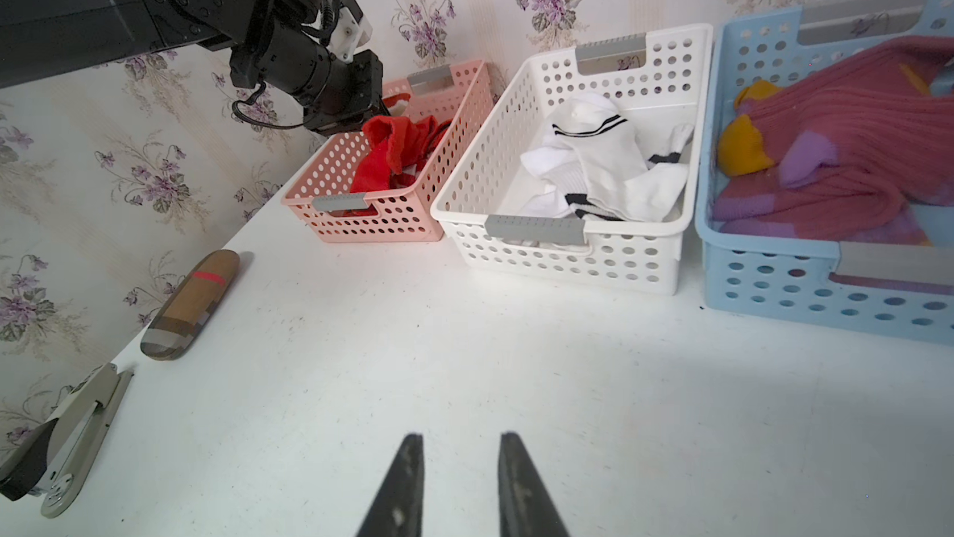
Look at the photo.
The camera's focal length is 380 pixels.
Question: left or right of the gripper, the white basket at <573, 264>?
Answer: Should be right.

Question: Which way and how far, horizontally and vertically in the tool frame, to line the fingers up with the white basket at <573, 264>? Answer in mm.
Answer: It's 96 mm right and 73 mm down in the gripper's frame.

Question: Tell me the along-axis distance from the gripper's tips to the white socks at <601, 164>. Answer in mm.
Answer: The white socks at <601, 164>: 272 mm.

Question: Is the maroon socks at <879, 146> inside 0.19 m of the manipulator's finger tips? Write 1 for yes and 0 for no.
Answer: 0

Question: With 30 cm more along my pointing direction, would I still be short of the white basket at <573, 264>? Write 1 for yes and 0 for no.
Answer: 0

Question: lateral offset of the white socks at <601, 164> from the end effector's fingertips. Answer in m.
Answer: Just about 0.129 m right.

